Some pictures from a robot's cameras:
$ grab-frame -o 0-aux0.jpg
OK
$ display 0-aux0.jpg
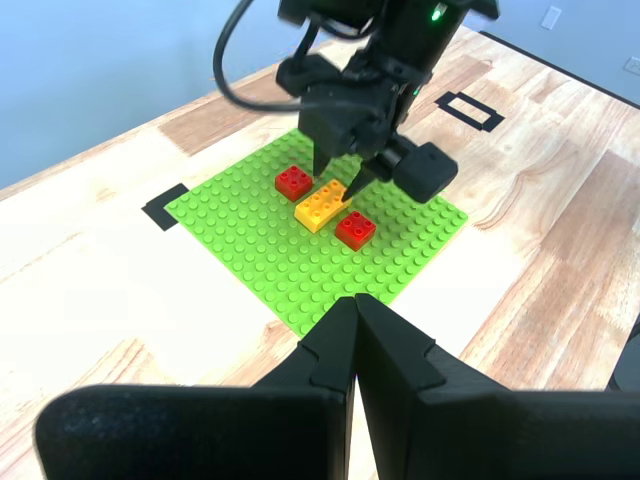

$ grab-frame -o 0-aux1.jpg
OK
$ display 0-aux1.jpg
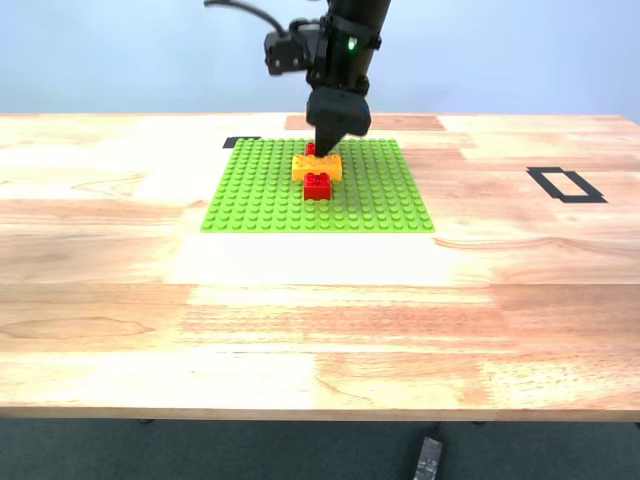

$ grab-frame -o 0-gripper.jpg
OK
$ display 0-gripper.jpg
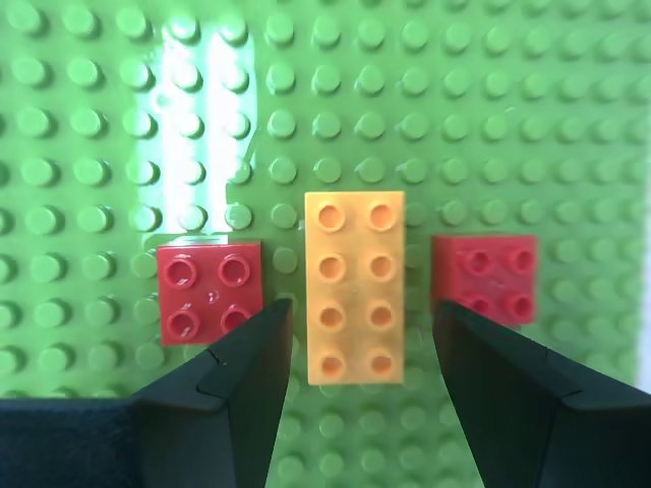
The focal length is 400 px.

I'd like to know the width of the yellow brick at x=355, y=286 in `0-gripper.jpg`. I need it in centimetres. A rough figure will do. 3 centimetres
